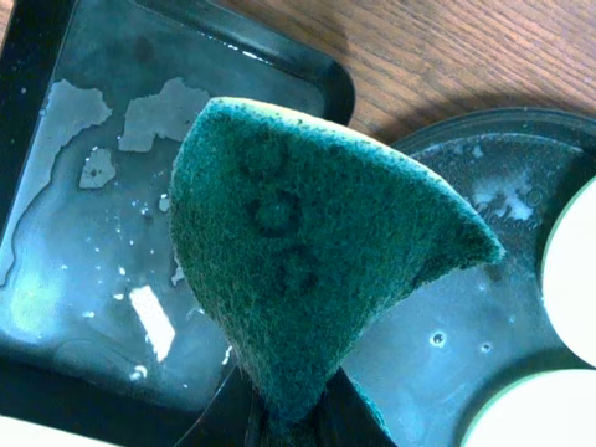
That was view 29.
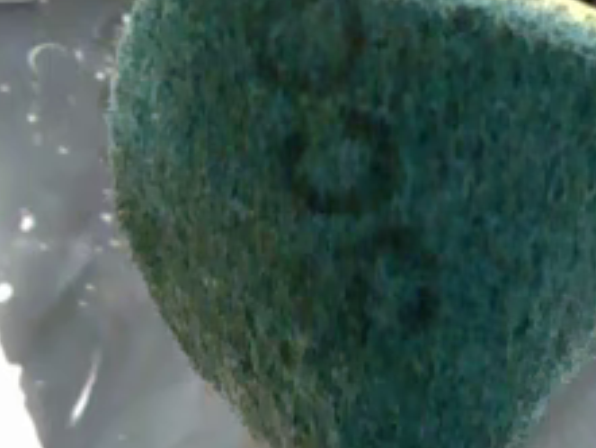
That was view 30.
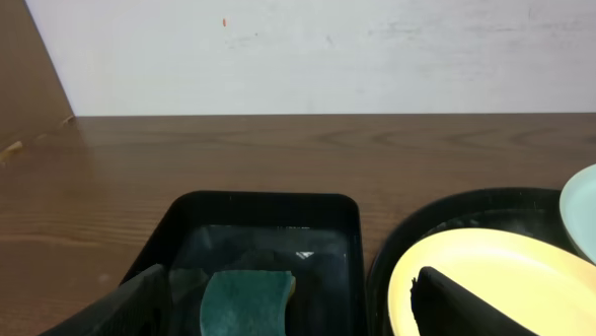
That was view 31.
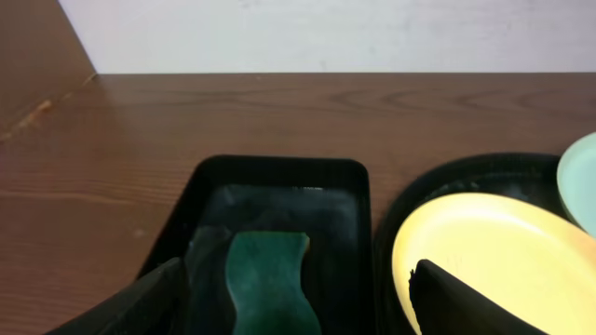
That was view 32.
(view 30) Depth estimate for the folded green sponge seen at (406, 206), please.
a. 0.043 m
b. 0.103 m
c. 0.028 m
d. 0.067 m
d. 0.067 m
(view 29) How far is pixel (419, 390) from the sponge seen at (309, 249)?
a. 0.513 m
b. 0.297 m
b. 0.297 m
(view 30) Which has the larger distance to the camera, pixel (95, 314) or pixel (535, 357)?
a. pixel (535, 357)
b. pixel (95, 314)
b. pixel (95, 314)
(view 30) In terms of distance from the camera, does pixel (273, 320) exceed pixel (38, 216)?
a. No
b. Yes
a. No
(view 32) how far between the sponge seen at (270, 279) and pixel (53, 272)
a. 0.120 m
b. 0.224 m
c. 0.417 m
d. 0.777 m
b. 0.224 m
